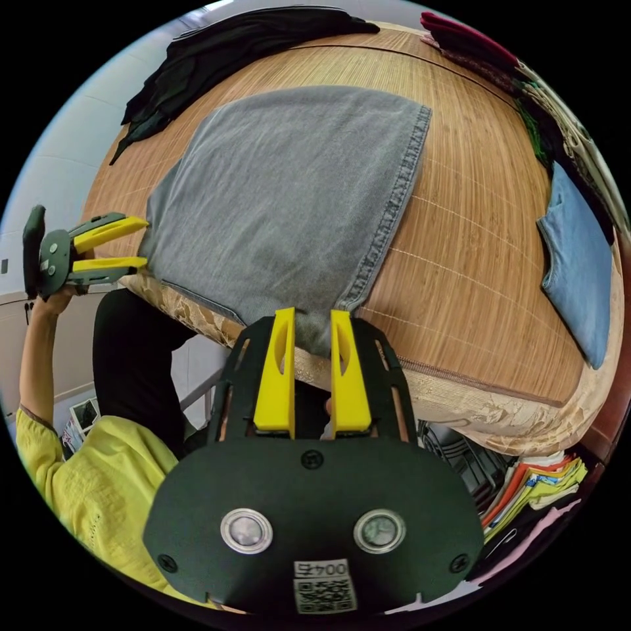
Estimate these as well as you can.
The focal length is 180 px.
From the camera, how far is the spot at column 210, row 191? Answer in a sentence.
In camera coordinates, the spot at column 210, row 191 has a depth of 0.190 meters.
Can you measure the spot at column 449, row 294 to the spot at column 412, row 262? Answer in a sentence.
The straight-line distance between the spot at column 449, row 294 and the spot at column 412, row 262 is 0.053 meters.
Tell me the distance from the viewpoint to the spot at column 449, row 294. Answer in a sentence.
The distance between the camera and the spot at column 449, row 294 comes out to 0.162 meters.
Guess how far the spot at column 192, row 284 is from the lens. Answer in a sentence.
The spot at column 192, row 284 has a depth from the camera of 0.207 meters.
Distance of the spot at column 407, row 357 from the lens? Answer in a sentence.
In this image, the depth of the spot at column 407, row 357 is roughly 0.176 meters.
If you stretched a string from the spot at column 210, row 191 straight to the spot at column 192, row 284, how long would it be? Answer in a sentence.
Measured point to point, the spot at column 210, row 191 and the spot at column 192, row 284 are 0.130 meters apart.
